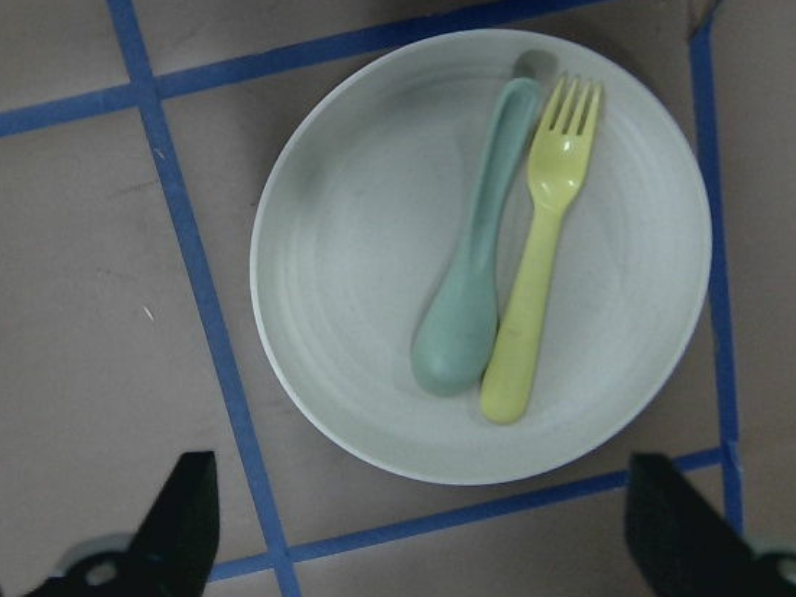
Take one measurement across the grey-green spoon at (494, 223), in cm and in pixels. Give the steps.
True size: about 13.3 cm
Edge pixels: (435, 393), (540, 94)
Size in the image = sqrt((540 - 435)^2 + (393 - 94)^2) = 317 px
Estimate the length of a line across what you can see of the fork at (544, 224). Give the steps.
True size: about 14.9 cm
Edge pixels: (501, 422), (576, 79)
Size in the image = sqrt((576 - 501)^2 + (422 - 79)^2) = 351 px
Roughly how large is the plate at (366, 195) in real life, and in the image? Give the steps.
True size: about 19.3 cm
Edge pixels: (250, 256), (710, 256)
Size in the image = 710 - 250 = 460 px
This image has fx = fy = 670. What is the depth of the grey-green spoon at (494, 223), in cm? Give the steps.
Distance from the camera = focal length * true size / size in the image = 670 * 13.3 / 317 = 28.1 cm
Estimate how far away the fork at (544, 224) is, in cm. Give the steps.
Distance from the camera = focal length * true size / size in the image = 670 * 14.9 / 351 = 28.4 cm
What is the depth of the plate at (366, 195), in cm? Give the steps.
Distance from the camera = focal length * true size / size in the image = 670 * 19.3 / 460 = 28.1 cm
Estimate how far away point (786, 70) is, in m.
0.284
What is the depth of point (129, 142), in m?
0.261
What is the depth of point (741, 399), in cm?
32.1
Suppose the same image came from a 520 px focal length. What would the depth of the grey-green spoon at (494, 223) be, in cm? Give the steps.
Distance from the camera = focal length * true size / size in the image = 520 * 13.3 / 317 = 21.8 cm
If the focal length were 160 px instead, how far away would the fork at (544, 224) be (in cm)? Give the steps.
Distance from the camera = focal length * true size / size in the image = 160 * 14.9 / 351 = 6.8 cm
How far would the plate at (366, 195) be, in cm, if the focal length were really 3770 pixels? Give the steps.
Distance from the camera = focal length * true size / size in the image = 3770 * 19.3 / 460 = 158.2 cm
